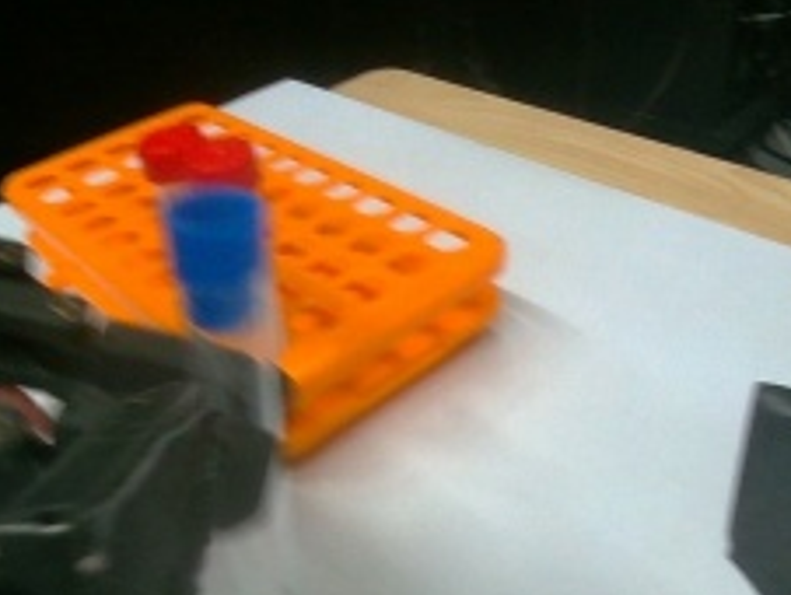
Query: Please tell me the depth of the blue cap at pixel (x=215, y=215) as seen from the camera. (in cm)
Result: About 11.5 cm.
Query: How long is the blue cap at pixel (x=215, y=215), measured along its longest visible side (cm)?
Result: About 2.2 cm.
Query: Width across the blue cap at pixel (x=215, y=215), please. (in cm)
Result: About 1.2 cm.
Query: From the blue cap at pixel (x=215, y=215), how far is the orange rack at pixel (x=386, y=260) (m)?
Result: About 0.184 m.
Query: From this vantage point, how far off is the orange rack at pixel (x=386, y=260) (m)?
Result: About 0.296 m.
